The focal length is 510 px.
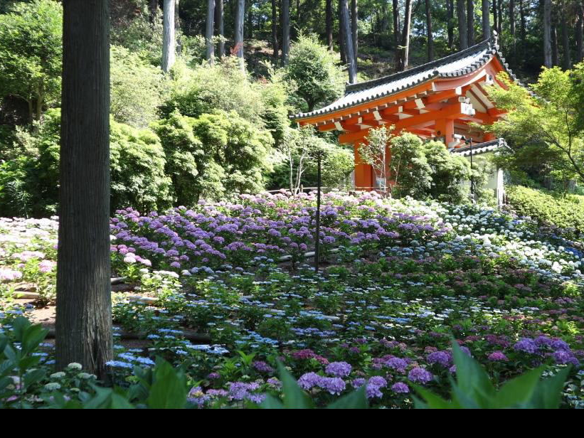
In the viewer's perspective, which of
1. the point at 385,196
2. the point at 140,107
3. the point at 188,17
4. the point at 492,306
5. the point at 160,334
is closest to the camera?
the point at 160,334

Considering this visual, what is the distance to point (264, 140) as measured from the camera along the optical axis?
1309 centimetres

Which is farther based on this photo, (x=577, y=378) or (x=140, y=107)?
(x=140, y=107)

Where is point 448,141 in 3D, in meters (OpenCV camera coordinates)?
(4.13, -2.04, 13.18)

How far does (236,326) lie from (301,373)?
3.10ft

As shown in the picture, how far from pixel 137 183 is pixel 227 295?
4581 mm

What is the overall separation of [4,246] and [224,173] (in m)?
4.79

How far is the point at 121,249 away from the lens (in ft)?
19.3

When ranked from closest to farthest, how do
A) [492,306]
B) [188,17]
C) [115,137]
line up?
[492,306] < [115,137] < [188,17]

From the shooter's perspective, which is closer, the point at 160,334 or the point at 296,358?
the point at 296,358

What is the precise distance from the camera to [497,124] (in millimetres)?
10932

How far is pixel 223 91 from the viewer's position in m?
15.0

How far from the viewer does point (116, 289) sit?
18.7 ft

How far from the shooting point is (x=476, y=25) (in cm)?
3317

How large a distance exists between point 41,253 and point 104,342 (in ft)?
12.3

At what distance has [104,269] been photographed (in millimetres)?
2902

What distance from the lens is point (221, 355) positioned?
3.43 metres

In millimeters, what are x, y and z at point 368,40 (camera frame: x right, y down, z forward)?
(5270, -12228, 34382)

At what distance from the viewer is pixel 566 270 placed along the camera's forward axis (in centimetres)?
774

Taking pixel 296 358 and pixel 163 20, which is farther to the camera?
pixel 163 20

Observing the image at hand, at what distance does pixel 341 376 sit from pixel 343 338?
105 centimetres

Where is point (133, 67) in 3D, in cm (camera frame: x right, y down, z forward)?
(-467, -448, 1522)

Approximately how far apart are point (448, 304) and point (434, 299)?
235 millimetres
